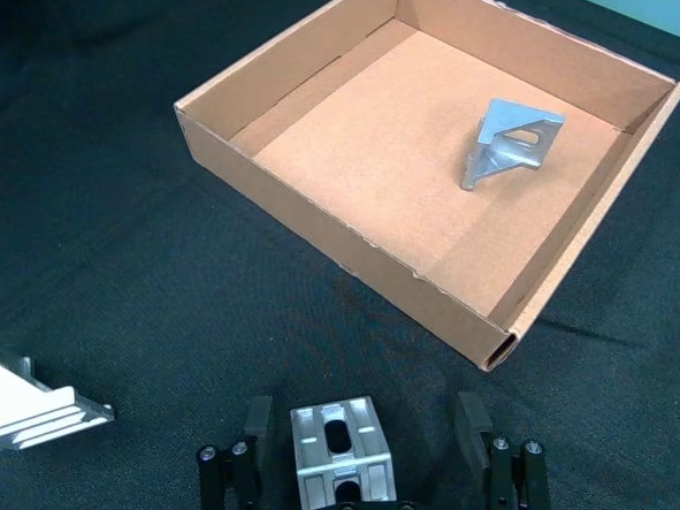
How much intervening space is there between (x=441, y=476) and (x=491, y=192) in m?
0.153

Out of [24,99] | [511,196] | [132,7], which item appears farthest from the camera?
[132,7]

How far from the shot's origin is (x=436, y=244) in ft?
0.783

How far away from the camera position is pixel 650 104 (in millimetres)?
273

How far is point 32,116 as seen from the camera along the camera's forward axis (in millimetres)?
278

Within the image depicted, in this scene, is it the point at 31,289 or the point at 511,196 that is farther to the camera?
the point at 511,196

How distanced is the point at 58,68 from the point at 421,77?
250 mm

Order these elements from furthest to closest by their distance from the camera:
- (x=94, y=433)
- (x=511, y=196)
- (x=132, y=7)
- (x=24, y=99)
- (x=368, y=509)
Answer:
1. (x=132, y=7)
2. (x=24, y=99)
3. (x=511, y=196)
4. (x=94, y=433)
5. (x=368, y=509)

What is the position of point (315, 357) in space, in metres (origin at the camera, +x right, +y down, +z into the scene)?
(-0.011, 0.047, 0.207)

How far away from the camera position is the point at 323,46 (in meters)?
0.299

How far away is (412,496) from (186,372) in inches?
4.26

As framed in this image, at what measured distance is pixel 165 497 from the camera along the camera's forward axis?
0.576 feet

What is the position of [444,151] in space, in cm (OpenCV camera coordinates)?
(6.3, -6.3, 27.5)

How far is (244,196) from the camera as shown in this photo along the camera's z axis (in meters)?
0.252

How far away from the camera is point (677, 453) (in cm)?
19.2

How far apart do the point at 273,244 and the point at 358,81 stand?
0.140 metres

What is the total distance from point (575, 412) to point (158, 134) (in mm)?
269

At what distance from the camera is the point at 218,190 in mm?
254

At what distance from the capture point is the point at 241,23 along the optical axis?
33.8 cm

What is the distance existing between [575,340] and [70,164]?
289mm

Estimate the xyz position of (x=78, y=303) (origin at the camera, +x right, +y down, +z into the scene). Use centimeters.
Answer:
(-12.6, 2.3, 21.6)

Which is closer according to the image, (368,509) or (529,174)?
(368,509)

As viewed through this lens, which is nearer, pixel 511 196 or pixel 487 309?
pixel 487 309
